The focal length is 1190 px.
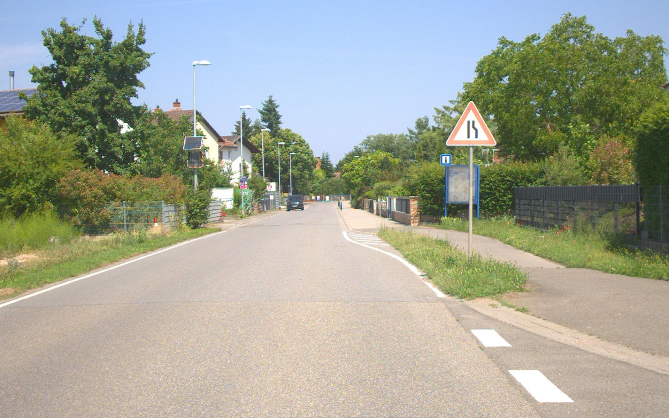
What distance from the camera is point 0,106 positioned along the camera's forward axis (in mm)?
64122

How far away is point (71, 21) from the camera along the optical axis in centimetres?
5662

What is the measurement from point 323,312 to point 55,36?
44.2 meters

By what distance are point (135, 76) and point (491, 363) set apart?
4840cm

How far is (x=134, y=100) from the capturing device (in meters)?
55.9

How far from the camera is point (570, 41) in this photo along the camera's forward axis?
184 feet

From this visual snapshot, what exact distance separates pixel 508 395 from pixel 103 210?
125 ft

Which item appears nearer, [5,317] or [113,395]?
[113,395]

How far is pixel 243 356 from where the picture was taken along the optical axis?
36.5ft

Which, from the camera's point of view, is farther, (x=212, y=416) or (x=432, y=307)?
(x=432, y=307)

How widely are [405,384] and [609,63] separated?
1907 inches

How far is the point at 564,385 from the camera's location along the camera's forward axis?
9.39 m

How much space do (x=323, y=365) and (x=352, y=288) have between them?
8008 mm

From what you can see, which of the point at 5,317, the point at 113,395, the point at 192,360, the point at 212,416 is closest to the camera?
the point at 212,416

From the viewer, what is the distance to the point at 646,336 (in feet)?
40.7

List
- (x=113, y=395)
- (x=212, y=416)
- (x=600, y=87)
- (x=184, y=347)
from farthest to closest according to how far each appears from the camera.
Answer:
(x=600, y=87)
(x=184, y=347)
(x=113, y=395)
(x=212, y=416)

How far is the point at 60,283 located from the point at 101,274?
91.1 inches

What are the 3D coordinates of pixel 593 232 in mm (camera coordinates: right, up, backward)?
(7302, -757, -33330)

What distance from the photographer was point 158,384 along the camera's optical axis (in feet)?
31.0

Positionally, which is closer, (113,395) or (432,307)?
(113,395)

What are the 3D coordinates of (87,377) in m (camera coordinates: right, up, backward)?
(-2.02, -1.42, -9.87)

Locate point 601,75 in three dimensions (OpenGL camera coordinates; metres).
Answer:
(12.05, 5.76, -53.49)

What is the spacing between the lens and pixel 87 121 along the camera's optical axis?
178 ft
